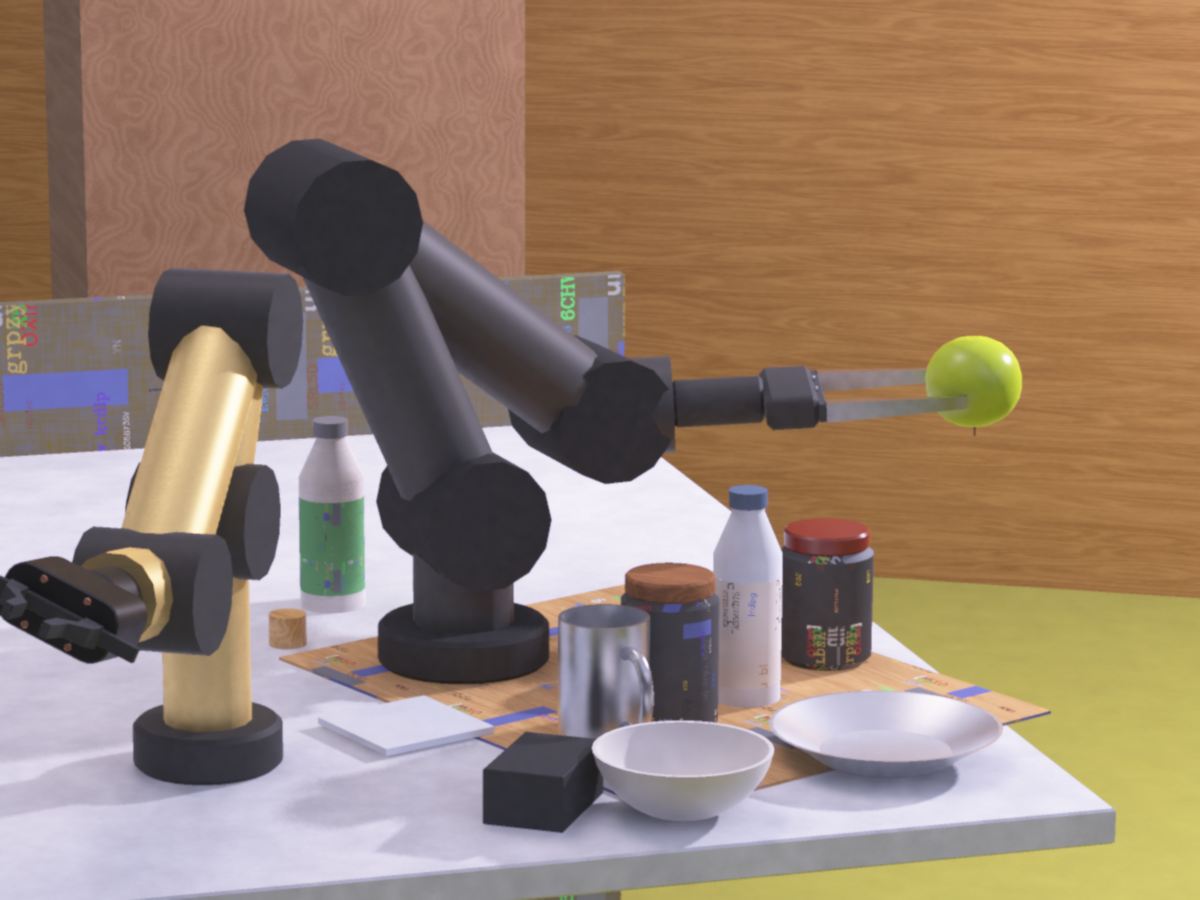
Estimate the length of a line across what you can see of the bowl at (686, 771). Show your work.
Physical span ≈ 11.8 cm
Endpoints: (600, 771), (766, 771)
Span in the image = 766 - 600 = 166 px
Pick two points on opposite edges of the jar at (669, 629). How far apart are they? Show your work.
Physical span ≈ 12.2 cm
Endpoints: (669, 562), (669, 720)
Span in the image = 720 - 562 = 158 px
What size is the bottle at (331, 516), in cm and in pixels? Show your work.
Physical span ≈ 16.8 cm
Endpoints: (330, 416), (333, 612)
Span in the image = √((333 - 330)² + (612 - 416)²) = 196 px
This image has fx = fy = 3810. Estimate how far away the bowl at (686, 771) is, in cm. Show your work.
Depth = focal length · physical span / span in the image = 3810 · 11.8 / 166 = 270.8 cm
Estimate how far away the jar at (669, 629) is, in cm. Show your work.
Depth = focal length · physical span / span in the image = 3810 · 12.2 / 158 = 294.2 cm
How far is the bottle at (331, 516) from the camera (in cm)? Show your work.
Depth = focal length · physical span / span in the image = 3810 · 16.8 / 196 = 326.6 cm
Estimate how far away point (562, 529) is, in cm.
352.5
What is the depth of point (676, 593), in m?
2.874
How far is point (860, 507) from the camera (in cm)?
577.9
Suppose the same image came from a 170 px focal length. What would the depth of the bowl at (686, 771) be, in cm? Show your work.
Depth = focal length · physical span / span in the image = 170 · 11.8 / 166 = 12.1 cm
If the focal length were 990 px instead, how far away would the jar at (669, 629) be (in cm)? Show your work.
Depth = focal length · physical span / span in the image = 990 · 12.2 / 158 = 76.4 cm
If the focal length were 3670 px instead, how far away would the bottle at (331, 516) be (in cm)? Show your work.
Depth = focal length · physical span / span in the image = 3670 · 16.8 / 196 = 314.6 cm
